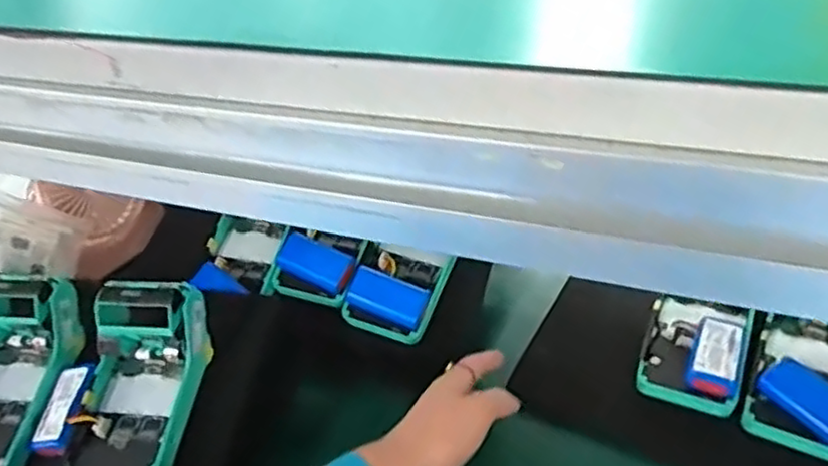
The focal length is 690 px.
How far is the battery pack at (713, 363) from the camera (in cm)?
54.6
